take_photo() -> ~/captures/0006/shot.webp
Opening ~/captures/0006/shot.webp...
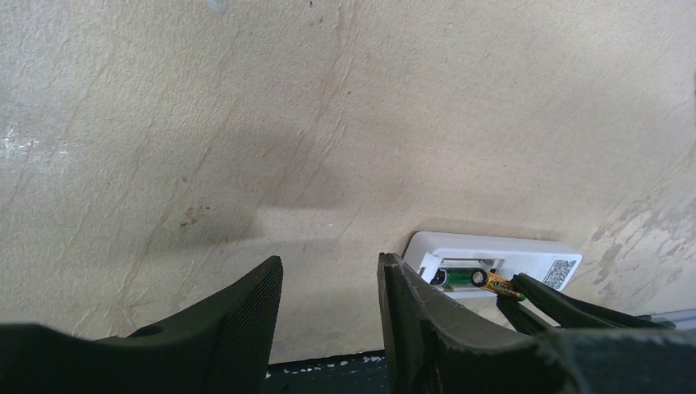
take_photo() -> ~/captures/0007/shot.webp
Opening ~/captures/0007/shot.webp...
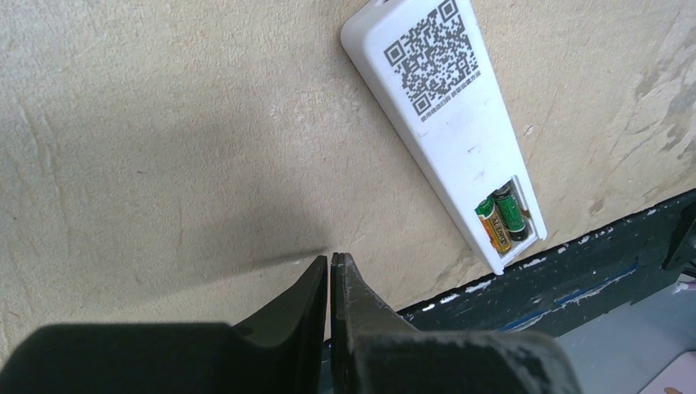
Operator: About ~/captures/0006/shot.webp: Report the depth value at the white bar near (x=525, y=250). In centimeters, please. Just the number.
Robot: 22.5
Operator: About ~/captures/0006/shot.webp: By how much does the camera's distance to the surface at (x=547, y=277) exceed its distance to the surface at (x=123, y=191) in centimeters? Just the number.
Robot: 11.7
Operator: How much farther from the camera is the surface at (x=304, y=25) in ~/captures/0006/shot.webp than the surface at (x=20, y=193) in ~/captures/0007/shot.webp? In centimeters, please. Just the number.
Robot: 2.8
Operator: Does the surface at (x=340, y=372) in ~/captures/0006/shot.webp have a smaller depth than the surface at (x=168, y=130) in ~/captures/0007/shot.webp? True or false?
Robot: false
